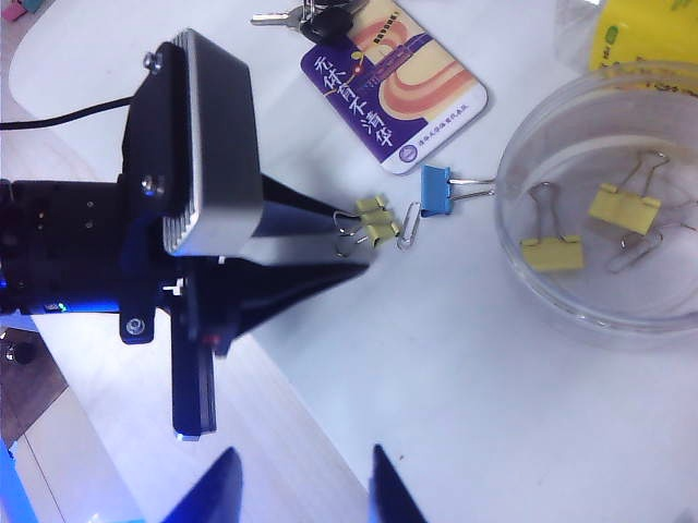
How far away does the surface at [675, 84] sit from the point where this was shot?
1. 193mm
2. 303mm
1.
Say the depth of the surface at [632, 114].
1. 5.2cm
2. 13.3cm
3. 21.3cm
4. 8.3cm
3.
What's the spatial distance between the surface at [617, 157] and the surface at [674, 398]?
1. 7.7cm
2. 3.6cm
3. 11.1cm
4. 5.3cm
3.
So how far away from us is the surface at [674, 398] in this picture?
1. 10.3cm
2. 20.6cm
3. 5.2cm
2.
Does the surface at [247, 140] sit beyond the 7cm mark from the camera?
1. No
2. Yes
2.
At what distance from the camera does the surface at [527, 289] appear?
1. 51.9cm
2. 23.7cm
2.
